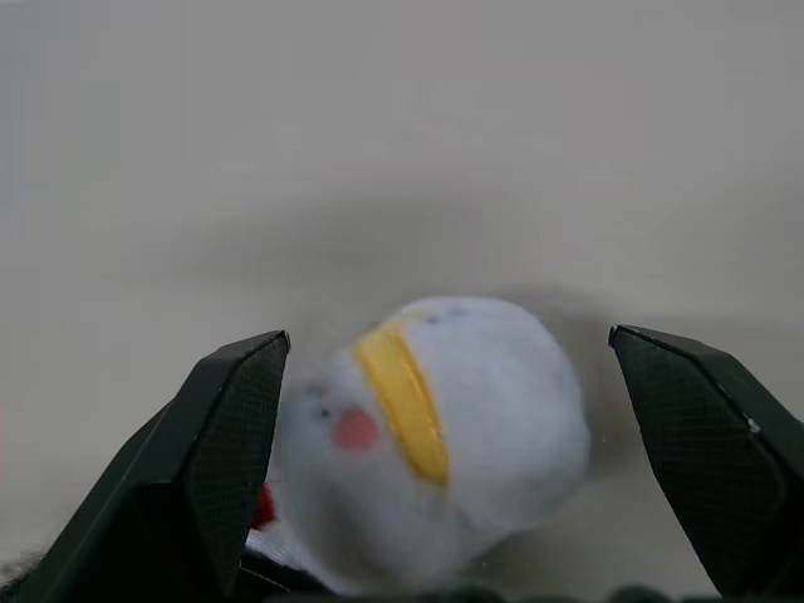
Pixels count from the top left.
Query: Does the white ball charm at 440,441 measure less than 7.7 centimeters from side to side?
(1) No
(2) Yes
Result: (2)
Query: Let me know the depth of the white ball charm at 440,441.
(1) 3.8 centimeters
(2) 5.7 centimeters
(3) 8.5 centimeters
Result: (3)
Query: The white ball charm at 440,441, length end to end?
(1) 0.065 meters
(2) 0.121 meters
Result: (1)
